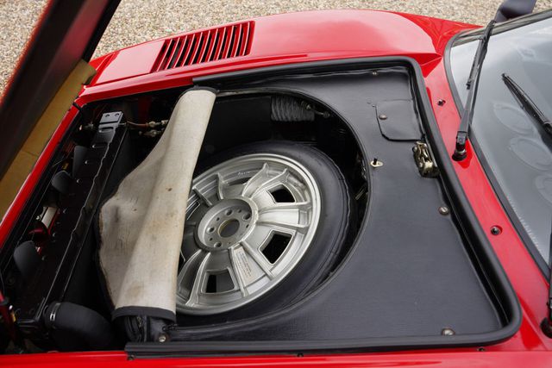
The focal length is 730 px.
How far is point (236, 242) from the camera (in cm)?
209.6
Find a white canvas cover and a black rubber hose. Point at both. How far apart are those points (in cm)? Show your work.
White canvas cover: pixel (153, 213), depth ~ 193.1 cm
Black rubber hose: pixel (79, 325), depth ~ 178.3 cm
Gap in the image plane ~ 30.9 cm
Depth gap = 193.1 - 178.3 = 14.8 cm
Distance = sqrt(gap in the image plane**2 + depth gap**2) = sqrt(30.9**2 + 14.8**2) = 34.3 cm
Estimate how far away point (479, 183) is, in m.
1.848
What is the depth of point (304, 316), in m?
1.699
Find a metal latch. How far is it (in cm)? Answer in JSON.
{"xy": [424, 160], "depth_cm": 192.1}
